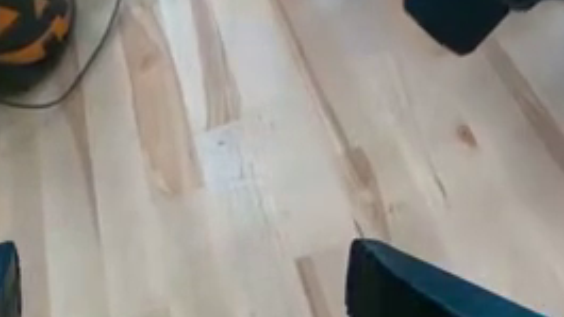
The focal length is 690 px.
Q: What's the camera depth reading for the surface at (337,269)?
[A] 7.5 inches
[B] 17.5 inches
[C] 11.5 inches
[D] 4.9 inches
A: B
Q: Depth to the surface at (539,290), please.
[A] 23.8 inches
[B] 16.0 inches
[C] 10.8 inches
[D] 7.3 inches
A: B
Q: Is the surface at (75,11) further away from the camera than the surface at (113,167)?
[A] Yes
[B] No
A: A
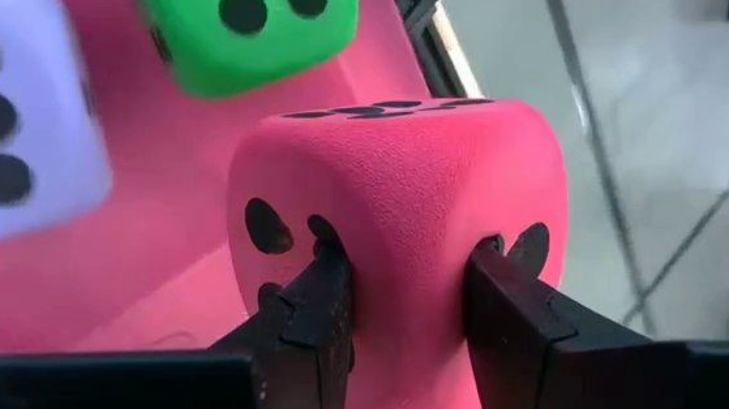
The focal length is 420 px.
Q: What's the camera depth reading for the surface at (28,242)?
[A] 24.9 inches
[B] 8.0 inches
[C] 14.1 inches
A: B
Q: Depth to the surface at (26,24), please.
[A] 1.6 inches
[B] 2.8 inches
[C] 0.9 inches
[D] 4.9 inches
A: D
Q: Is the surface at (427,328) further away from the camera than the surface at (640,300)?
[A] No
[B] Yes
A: A
